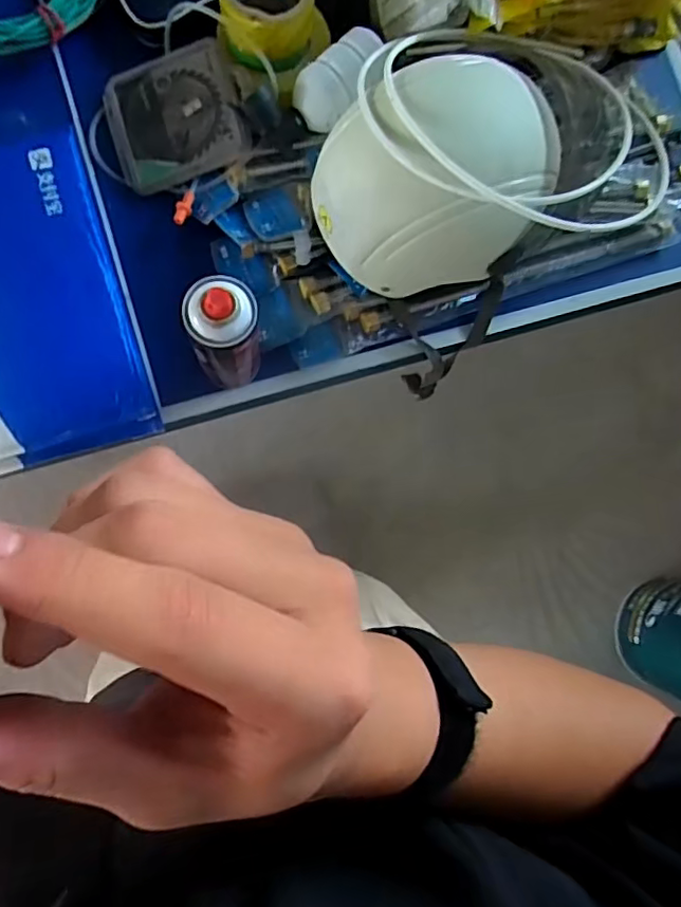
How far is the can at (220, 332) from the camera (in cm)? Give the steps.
Edges: (220, 274), (220, 388)
Physical size ≈ 10.8 cm
Size in pixels = 388 − 274 = 114 px
Focal length ≈ 600 px
Distance from the camera = focal length × physical size / size in pixels = 600 × 10.8 / 114 = 56.8 cm
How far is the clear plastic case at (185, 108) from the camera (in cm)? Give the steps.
Edges: (111, 140), (237, 94)
Physical size ≈ 14.7 cm
Size in pixels = √((237 − 111)² + (140 − 94)²) = 134 px
Distance from the camera = focal length × physical size / size in pixels = 600 × 14.7 / 134 = 65.8 cm
